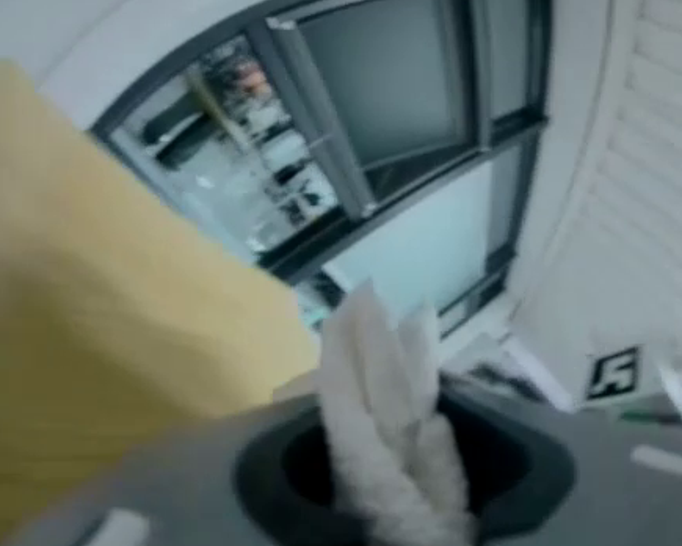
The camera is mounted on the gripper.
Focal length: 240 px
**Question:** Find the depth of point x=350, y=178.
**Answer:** Point x=350, y=178 sits about 0.963 metres away.

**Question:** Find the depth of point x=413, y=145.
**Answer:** Point x=413, y=145 sits about 1.153 metres away.

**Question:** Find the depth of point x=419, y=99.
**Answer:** Point x=419, y=99 sits about 0.971 metres away.

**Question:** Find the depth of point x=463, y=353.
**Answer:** Point x=463, y=353 sits about 2.615 metres away.

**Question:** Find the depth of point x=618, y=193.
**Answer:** Point x=618, y=193 sits about 0.851 metres away.

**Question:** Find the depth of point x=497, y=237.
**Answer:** Point x=497, y=237 sits about 1.978 metres away.

